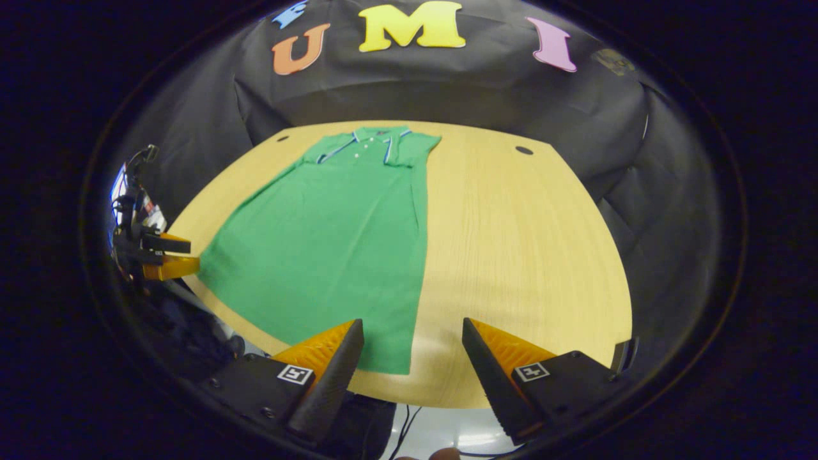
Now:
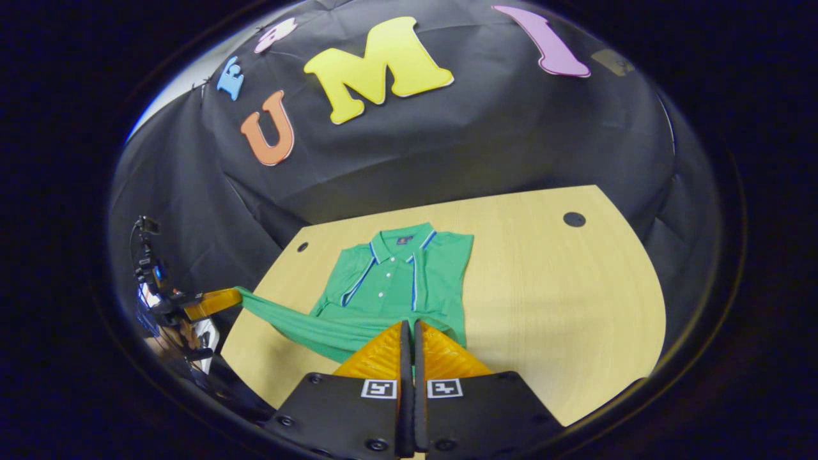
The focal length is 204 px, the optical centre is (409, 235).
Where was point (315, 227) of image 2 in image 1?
[296, 128]
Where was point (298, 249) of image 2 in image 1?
[277, 140]
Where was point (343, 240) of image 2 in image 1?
[325, 132]
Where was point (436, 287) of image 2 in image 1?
[406, 154]
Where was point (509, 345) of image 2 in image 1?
[464, 191]
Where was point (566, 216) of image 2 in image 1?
[518, 147]
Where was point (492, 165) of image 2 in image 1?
[468, 103]
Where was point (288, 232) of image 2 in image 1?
[266, 134]
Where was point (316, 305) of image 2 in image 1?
[290, 166]
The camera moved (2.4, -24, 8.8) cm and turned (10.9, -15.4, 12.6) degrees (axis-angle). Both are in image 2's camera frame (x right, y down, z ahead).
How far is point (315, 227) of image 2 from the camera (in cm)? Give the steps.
Match in image 1: (296, 128)
Lens distortion: too large to triangulate
Depth ≈ 80.0 cm
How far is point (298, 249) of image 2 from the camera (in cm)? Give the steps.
Match in image 1: (277, 140)
Lens distortion: too large to triangulate
Depth ≈ 69.6 cm
